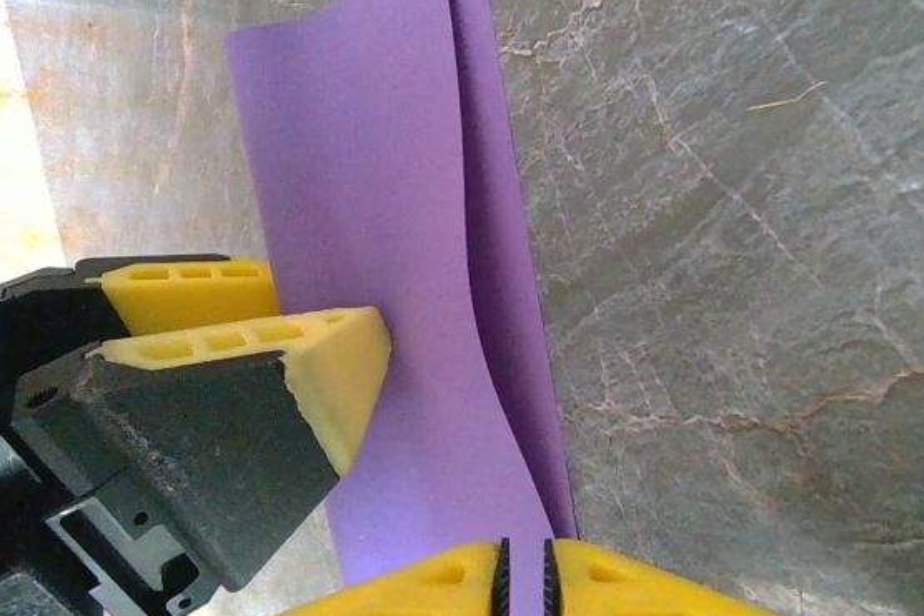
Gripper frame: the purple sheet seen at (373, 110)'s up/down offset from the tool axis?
Looking through the wrist camera, the vertical separation between the gripper's forward line and the purple sheet seen at (373, 110) is 0.05 m up.
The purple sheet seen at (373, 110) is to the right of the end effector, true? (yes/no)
No
